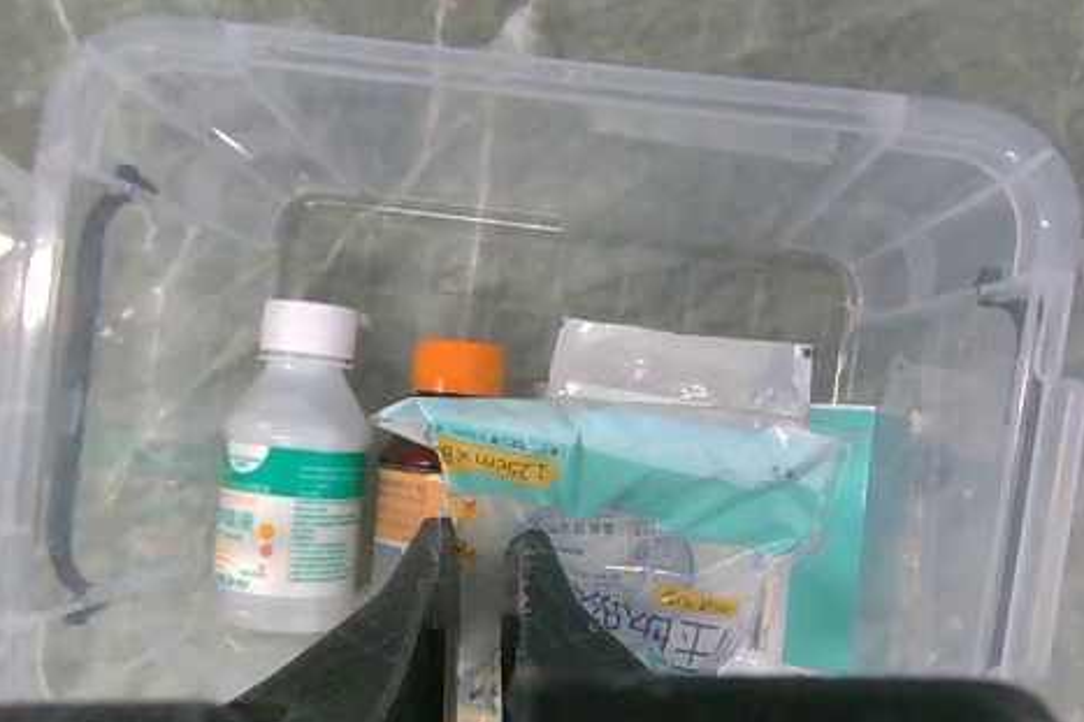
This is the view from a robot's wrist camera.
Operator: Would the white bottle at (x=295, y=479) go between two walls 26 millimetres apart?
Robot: no
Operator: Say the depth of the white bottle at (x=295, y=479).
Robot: approximately 268 millimetres
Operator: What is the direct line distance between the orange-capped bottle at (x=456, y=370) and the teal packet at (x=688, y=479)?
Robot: approximately 133 millimetres
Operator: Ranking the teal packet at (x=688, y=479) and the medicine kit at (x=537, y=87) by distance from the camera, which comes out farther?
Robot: the medicine kit
